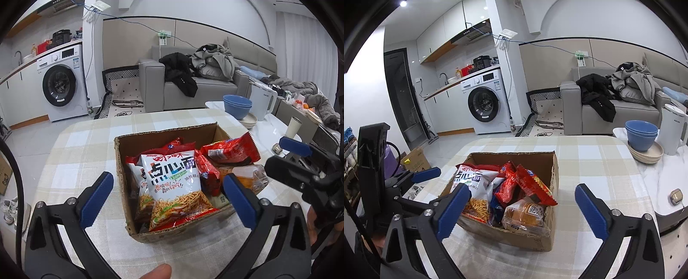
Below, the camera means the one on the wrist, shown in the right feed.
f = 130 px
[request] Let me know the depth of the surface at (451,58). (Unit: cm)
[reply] About 202.2 cm.
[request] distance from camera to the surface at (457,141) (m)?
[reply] About 2.138 m.
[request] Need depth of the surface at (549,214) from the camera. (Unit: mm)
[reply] About 163 mm.
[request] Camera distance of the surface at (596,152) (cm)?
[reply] About 41.5 cm.
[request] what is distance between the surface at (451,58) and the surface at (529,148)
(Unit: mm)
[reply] About 2886 mm.
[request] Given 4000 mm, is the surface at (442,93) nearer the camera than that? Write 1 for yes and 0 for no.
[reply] 1
